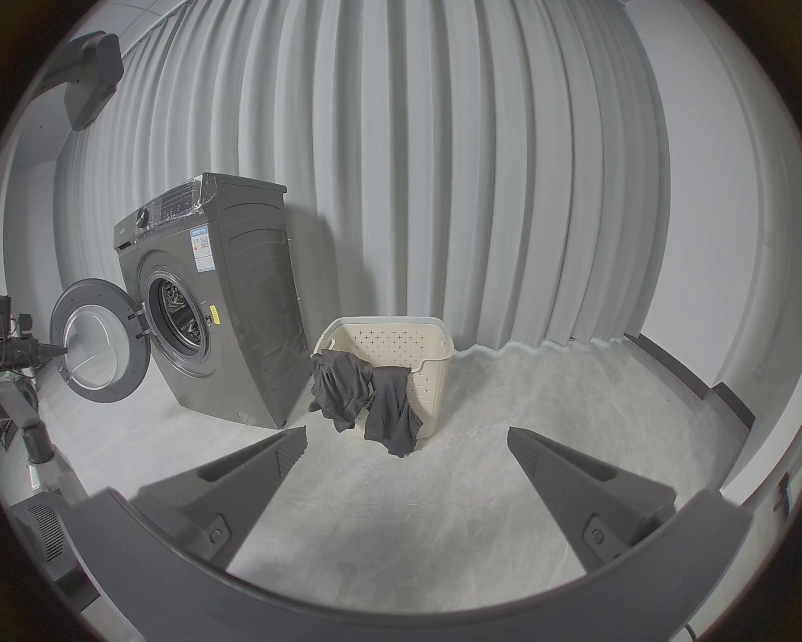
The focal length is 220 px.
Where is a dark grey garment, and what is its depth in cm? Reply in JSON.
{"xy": [394, 424], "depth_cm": 55.1}
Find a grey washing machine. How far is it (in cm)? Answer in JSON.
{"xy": [210, 297], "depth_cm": 45.3}
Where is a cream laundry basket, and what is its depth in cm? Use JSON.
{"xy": [419, 344], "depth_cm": 78.5}
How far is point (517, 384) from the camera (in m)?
0.916
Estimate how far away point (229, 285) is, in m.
0.468
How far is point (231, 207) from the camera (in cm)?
43.6
